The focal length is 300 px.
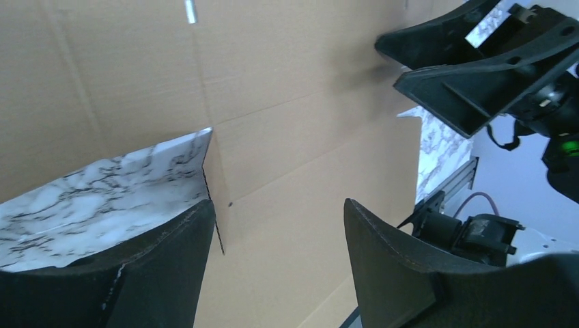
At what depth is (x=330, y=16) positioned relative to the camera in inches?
9.50

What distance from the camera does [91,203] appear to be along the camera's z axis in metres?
0.153

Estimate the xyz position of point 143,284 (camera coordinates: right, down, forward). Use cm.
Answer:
(-3.8, 3.0, 7.6)

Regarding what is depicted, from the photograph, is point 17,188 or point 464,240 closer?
point 17,188

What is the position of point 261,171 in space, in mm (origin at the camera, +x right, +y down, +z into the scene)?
(-24, 3, 233)

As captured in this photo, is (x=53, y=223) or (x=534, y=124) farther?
(x=534, y=124)

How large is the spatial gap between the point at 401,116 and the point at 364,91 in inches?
4.07

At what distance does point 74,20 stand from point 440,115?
0.252 m

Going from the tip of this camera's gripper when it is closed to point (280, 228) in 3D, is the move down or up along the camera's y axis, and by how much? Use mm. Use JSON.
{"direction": "down", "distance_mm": 37}

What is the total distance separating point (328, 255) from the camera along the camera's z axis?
344 mm

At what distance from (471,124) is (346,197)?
0.146 metres

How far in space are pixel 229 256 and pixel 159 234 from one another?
0.477ft

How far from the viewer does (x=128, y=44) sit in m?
0.145

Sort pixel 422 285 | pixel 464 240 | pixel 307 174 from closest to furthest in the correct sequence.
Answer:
pixel 422 285 → pixel 307 174 → pixel 464 240

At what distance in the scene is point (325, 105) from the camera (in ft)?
0.877

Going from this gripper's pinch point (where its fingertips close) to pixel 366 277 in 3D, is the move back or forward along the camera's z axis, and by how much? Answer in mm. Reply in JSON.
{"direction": "back", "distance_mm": 46}

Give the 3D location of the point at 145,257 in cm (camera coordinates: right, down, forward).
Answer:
(-3.9, 2.4, 7.8)

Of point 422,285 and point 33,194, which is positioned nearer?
point 422,285

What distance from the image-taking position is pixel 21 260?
13.9cm

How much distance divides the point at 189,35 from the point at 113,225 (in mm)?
115

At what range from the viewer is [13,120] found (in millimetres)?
124

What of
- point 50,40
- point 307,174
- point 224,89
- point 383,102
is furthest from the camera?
point 383,102

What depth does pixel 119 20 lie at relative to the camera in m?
0.140

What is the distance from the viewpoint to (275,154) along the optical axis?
23.9 cm

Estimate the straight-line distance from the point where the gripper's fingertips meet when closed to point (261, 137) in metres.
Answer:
0.087

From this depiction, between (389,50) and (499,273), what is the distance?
0.297 meters

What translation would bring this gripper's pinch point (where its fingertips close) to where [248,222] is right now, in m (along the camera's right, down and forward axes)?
(-0.028, 0.025, 0.089)
